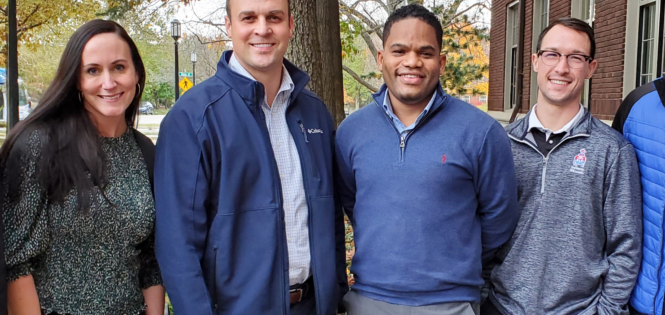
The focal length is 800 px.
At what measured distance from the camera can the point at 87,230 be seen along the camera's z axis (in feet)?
8.63

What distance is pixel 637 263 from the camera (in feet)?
9.69

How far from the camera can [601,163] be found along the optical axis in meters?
2.98

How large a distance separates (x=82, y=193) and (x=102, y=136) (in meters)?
0.26

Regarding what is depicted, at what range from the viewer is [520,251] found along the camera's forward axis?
3031mm

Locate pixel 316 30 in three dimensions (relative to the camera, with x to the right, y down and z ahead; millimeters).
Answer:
(-99, -818, 5261)

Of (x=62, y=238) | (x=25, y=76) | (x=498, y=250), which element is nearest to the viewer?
(x=62, y=238)

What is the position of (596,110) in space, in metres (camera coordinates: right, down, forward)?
(4.02, -0.72, 11.95)

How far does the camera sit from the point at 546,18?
632 inches

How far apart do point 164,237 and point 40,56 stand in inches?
1960

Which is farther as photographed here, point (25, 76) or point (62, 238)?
point (25, 76)

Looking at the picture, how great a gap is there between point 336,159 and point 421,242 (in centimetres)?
52

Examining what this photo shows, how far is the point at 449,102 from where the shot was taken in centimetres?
306

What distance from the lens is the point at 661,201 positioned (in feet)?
9.68

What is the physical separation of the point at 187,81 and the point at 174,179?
975 inches

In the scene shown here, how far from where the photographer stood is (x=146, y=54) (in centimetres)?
5215

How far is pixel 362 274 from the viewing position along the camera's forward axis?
299 centimetres

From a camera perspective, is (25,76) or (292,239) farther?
(25,76)

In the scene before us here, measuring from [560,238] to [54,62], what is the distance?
50.3m

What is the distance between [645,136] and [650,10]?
8.28 m

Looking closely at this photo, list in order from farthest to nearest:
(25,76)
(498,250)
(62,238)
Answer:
(25,76)
(498,250)
(62,238)

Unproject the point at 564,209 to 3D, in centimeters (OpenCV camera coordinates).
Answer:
(88, 20, 299)

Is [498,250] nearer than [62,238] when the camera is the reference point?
No
